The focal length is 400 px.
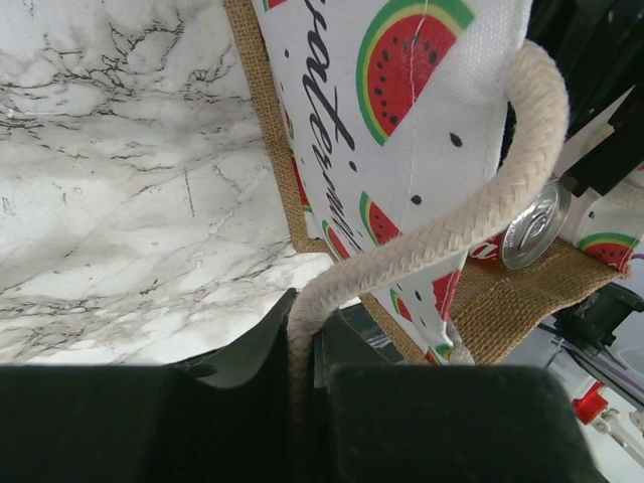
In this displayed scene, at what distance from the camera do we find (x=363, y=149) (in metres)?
0.130

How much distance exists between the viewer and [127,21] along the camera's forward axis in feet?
0.545

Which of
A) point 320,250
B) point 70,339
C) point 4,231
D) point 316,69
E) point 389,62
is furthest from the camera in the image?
point 320,250

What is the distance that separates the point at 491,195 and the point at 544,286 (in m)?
0.181

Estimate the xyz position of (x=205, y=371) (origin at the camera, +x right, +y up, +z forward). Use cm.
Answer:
(-2.1, -2.2, 6.8)

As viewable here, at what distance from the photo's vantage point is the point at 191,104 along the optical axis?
0.198m

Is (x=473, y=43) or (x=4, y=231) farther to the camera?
(x=4, y=231)

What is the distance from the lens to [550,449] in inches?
1.18

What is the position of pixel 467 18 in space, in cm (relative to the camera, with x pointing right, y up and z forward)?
(2.8, 4.5, 7.7)

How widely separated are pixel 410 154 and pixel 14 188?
0.179 m

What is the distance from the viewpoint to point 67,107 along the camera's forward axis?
172 mm

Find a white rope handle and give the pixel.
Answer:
[433, 247]

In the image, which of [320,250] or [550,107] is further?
[320,250]

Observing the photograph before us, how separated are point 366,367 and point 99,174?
202 mm

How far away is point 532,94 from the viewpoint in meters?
0.075

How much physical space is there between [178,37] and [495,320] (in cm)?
20.9

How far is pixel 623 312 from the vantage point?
43.3 cm

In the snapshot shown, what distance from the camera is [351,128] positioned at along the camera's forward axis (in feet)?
0.429
